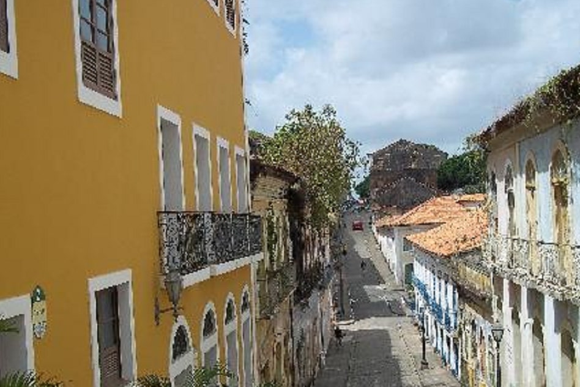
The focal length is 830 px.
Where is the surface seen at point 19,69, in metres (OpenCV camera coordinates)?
(-2.14, -0.98, 6.58)

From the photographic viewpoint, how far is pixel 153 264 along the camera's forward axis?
10.2 m

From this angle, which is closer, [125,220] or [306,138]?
[125,220]

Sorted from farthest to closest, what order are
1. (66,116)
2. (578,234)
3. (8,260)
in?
1. (578,234)
2. (66,116)
3. (8,260)

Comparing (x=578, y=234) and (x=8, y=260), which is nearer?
(x=8, y=260)

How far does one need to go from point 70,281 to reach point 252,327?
10448 mm

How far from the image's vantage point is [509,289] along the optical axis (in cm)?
2019

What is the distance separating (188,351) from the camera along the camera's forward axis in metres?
12.0

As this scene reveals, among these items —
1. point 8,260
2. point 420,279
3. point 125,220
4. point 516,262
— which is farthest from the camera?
point 420,279

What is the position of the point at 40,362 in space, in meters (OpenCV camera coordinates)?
(-2.06, 1.40, 6.83)

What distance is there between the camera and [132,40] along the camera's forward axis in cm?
992

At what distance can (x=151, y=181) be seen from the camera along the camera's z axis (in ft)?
33.8

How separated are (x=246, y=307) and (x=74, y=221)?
9.86m

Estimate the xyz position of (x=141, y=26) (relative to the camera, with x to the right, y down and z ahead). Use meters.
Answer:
(-1.83, -2.05, 10.26)

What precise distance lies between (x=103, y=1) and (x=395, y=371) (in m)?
28.0

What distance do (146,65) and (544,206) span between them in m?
9.69

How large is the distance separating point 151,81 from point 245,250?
16.4 ft

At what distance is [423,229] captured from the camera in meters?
61.2

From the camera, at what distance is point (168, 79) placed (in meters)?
11.4

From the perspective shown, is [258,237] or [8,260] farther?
[258,237]

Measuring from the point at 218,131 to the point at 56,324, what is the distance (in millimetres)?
8181

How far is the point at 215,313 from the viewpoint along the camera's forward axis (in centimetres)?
1400

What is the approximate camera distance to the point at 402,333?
46.5 meters
